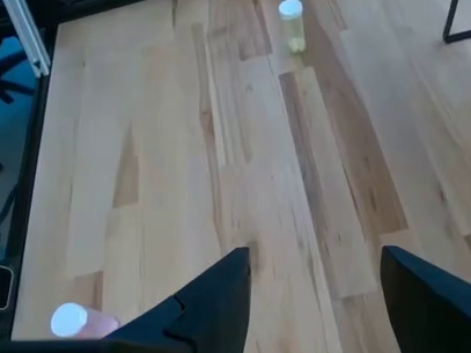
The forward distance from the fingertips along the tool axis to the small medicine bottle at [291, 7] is 14.9 inches.
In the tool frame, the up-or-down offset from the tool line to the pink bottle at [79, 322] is 5.6 inches down.
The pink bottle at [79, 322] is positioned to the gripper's left.
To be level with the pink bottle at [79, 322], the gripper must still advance 5.8 inches.
